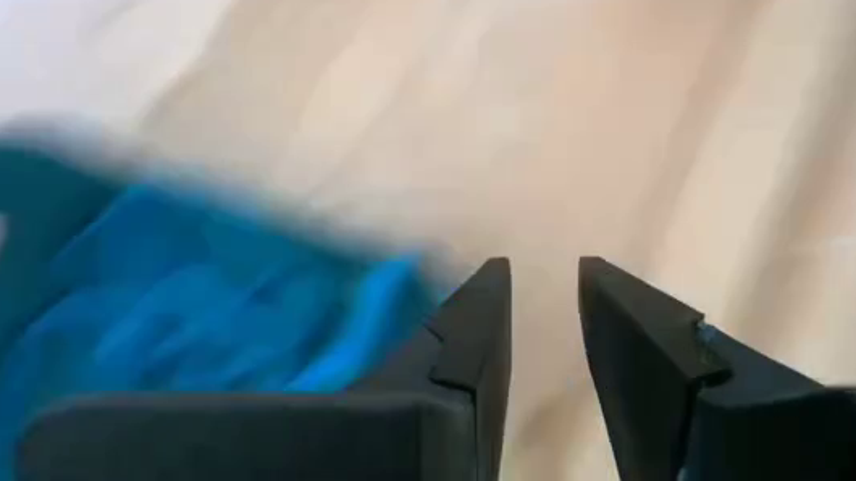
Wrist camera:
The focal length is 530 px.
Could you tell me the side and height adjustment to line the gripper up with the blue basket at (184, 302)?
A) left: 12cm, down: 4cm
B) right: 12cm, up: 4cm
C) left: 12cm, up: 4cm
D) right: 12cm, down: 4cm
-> A)
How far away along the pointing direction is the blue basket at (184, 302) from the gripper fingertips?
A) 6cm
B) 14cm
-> A)
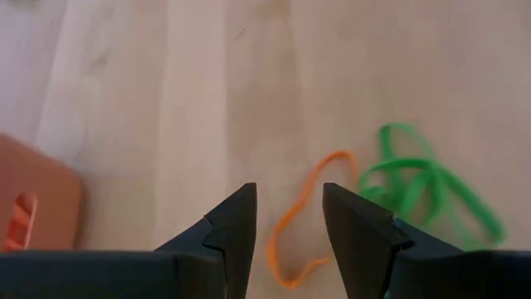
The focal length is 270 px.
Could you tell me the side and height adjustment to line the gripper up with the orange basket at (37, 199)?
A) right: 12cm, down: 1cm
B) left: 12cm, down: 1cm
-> B)
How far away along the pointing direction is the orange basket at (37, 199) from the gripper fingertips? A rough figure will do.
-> 2cm
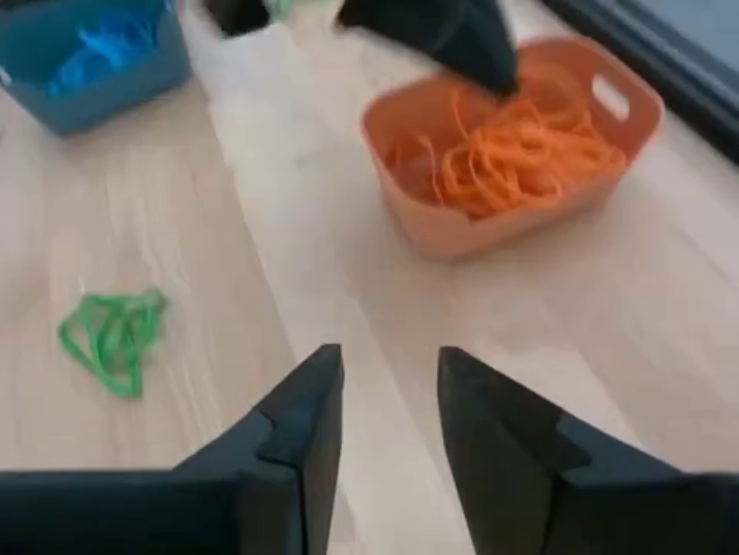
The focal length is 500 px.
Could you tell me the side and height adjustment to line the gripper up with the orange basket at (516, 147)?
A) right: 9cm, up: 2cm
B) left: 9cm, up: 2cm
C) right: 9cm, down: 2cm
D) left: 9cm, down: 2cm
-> A)
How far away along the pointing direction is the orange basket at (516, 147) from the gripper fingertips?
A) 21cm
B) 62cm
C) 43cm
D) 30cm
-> A)
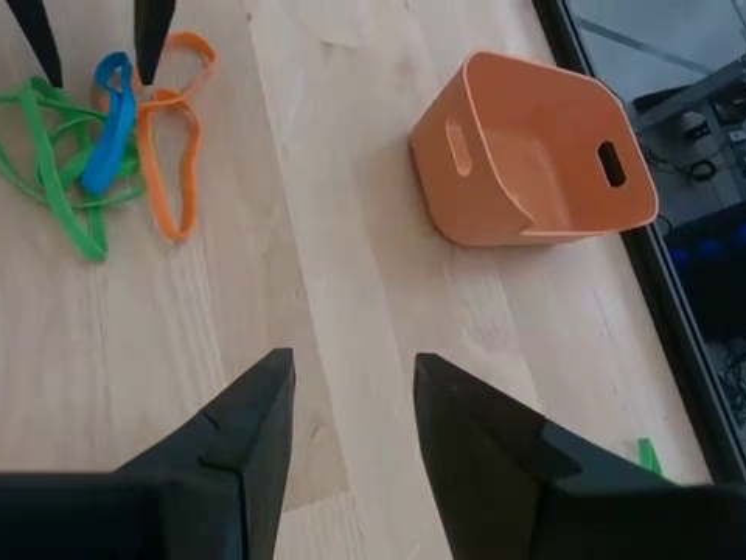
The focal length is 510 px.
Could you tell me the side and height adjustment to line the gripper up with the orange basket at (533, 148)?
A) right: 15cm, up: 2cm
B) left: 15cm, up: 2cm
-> A)
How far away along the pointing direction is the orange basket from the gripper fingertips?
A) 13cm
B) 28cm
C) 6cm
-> B)
